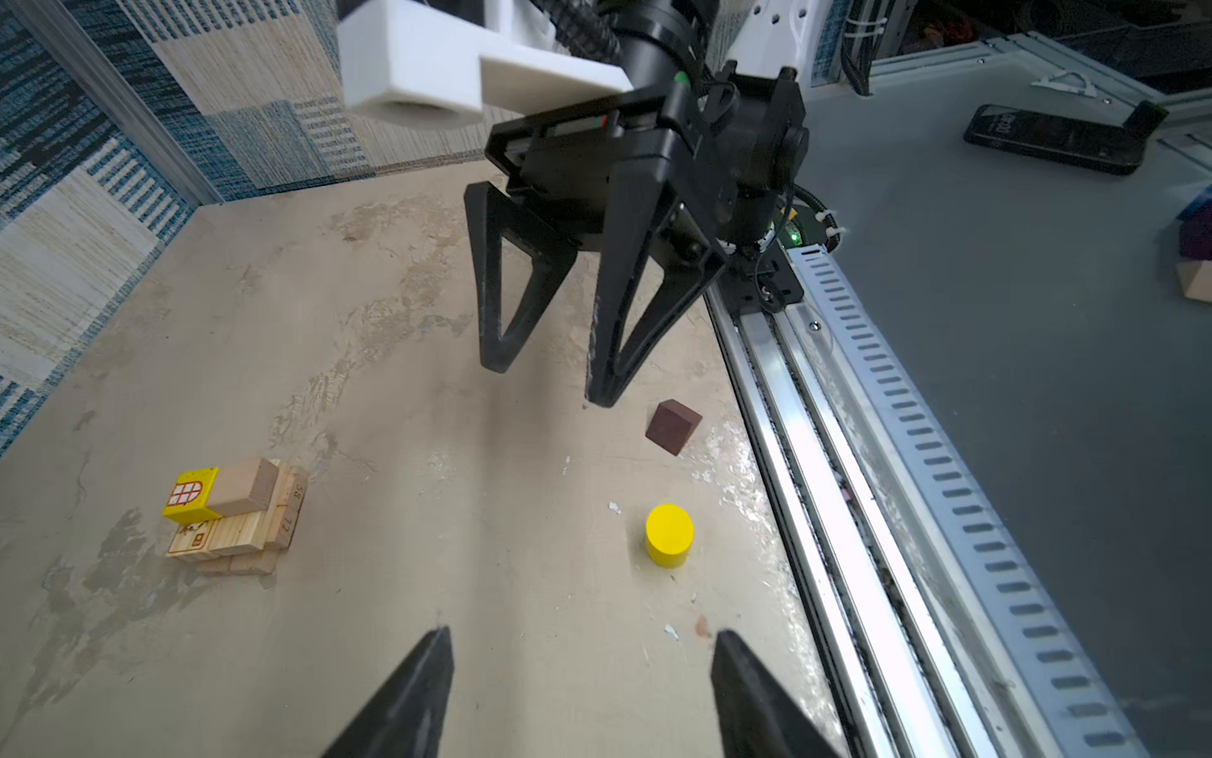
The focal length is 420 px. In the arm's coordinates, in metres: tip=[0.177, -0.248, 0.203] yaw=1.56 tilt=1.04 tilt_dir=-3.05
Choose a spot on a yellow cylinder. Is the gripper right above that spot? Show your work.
Yellow cylinder: at (671, 527)
Where the gripper would land: (635, 636)
Gap right in the image ≈ 0.028 m
Gap up in the image ≈ 0.054 m
Image right, in the arm's axes = (cos(yaw), sin(yaw)) = (cos(1.56), sin(1.56)) = (0.011, 1.000)
Image up, in the arm's axes = (-sin(yaw), cos(yaw)) = (-1.000, 0.011)
Move = gap right × image right + gap up × image up = 0.028 × (0.011, 1.000) + 0.054 × (-1.000, 0.011) = (-0.054, 0.029) m
Target = tip + move = (0.177, -0.248) + (-0.054, 0.029) = (0.123, -0.219) m
Length of the move = √((-0.054)² + 0.029²) = 0.061 m
Lined up (within 0.02 m)? 0.061 ≥ 0.02, so no
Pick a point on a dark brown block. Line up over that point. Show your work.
Dark brown block: at (675, 422)
Where the gripper would land: (635, 636)
Gap right in the image ≈ 0.042 m
Gap up in the image ≈ 0.131 m
Image right, in the arm's axes = (cos(yaw), sin(yaw)) = (cos(1.56), sin(1.56)) = (0.011, 1.000)
Image up, in the arm's axes = (-sin(yaw), cos(yaw)) = (-1.000, 0.011)
Move = gap right × image right + gap up × image up = 0.042 × (0.011, 1.000) + 0.131 × (-1.000, 0.011) = (-0.131, 0.043) m
Target = tip + move = (0.177, -0.248) + (-0.131, 0.043) = (0.046, -0.205) m
Length of the move = √((-0.131)² + 0.043²) = 0.138 m
Lined up to begin with (within 0.02 m)? 0.138 ≥ 0.02, so no
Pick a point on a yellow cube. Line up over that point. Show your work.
Yellow cube: at (187, 509)
Where the gripper would land: (635, 636)
Gap right in the image ≈ -0.290 m
Gap up in the image ≈ 0.071 m
Image right, in the arm's axes = (cos(yaw), sin(yaw)) = (cos(1.56), sin(1.56)) = (0.011, 1.000)
Image up, in the arm's axes = (-sin(yaw), cos(yaw)) = (-1.000, 0.011)
Move = gap right × image right + gap up × image up = -0.290 × (0.011, 1.000) + 0.071 × (-1.000, 0.011) = (-0.074, -0.289) m
Target = tip + move = (0.177, -0.248) + (-0.074, -0.289) = (0.103, -0.537) m
Length of the move = √((-0.074)² + (-0.289)²) = 0.298 m
Lined up to begin with (within 0.02 m)? 0.298 ≥ 0.02, so no
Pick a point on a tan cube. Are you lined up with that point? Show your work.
Tan cube: at (242, 493)
Where the gripper would land: (635, 636)
Gap right in the image ≈ -0.254 m
Gap up in the image ≈ 0.080 m
Image right, in the arm's axes = (cos(yaw), sin(yaw)) = (cos(1.56), sin(1.56)) = (0.011, 1.000)
Image up, in the arm's axes = (-sin(yaw), cos(yaw)) = (-1.000, 0.011)
Move = gap right × image right + gap up × image up = -0.254 × (0.011, 1.000) + 0.080 × (-1.000, 0.011) = (-0.083, -0.253) m
Target = tip + move = (0.177, -0.248) + (-0.083, -0.253) = (0.094, -0.501) m
Length of the move = √((-0.083)² + (-0.253)²) = 0.266 m
Lined up (within 0.02 m)? 0.266 ≥ 0.02, so no
